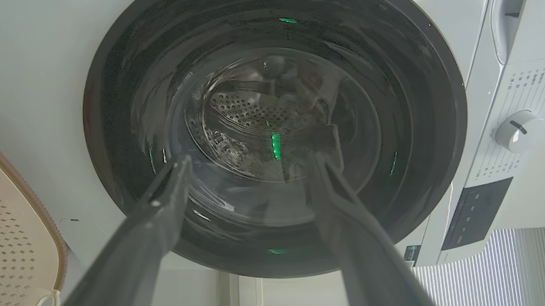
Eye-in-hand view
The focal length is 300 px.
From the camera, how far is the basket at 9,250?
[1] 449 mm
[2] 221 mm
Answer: [1] 449 mm
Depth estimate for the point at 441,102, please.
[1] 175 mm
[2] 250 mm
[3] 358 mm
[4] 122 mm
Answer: [3] 358 mm
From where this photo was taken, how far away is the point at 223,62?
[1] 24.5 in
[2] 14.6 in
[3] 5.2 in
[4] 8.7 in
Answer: [2] 14.6 in
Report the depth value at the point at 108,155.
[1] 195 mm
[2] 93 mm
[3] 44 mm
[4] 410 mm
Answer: [4] 410 mm
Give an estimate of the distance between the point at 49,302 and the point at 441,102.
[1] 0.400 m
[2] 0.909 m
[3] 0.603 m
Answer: [3] 0.603 m
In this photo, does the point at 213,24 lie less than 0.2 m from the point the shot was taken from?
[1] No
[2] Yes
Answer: [1] No
